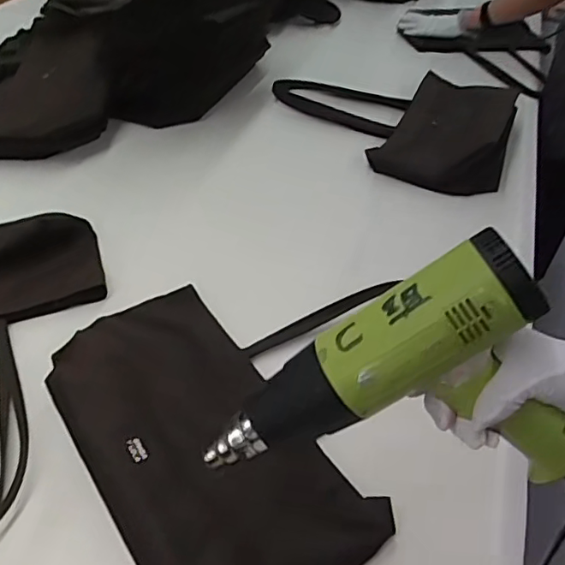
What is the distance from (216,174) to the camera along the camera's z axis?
110.1cm

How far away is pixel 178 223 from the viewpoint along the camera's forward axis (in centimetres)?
112.9

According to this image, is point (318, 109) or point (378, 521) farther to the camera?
point (318, 109)

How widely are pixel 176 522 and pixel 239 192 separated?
0.718 metres

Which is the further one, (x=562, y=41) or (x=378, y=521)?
(x=562, y=41)

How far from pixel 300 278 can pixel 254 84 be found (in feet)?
1.416

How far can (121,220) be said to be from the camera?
1.099 meters

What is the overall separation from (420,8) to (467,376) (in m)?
1.448

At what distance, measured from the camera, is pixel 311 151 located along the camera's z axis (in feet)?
3.569

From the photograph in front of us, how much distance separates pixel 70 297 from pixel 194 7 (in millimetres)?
574

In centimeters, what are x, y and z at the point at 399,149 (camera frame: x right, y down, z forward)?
(21.4, -24.4, 104.5)

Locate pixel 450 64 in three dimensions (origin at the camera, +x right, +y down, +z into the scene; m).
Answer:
(0.402, -0.520, 1.363)

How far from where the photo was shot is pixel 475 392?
1.332 feet

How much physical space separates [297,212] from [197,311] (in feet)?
1.493

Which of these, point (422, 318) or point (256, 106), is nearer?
point (422, 318)

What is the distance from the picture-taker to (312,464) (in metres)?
0.594

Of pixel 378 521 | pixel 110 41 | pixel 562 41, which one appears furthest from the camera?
pixel 562 41

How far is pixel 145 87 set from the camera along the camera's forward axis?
1105 mm

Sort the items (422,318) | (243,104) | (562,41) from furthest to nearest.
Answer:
(562,41), (243,104), (422,318)

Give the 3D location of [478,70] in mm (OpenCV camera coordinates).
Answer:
(463, -499, 1345)

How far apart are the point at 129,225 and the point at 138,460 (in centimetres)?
62.8

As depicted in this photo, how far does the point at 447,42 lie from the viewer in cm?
145.1

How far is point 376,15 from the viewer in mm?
1638
